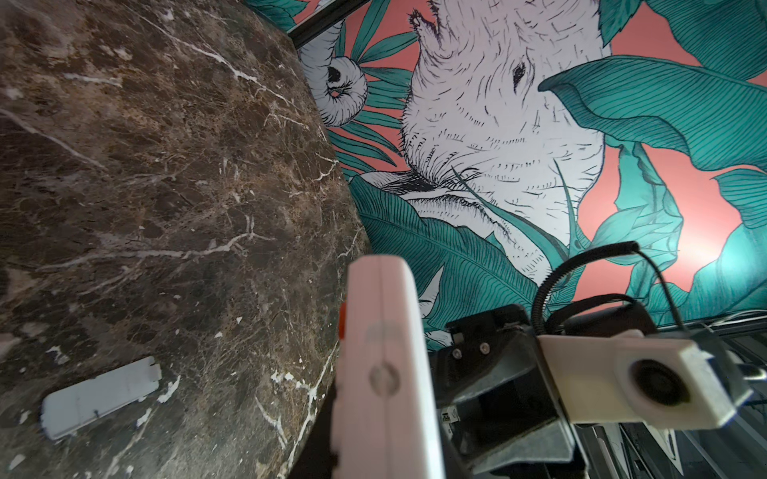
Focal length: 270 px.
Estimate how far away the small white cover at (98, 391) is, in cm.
18.0
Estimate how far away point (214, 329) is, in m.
0.27
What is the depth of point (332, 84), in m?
0.74
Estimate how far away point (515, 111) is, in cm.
64.6
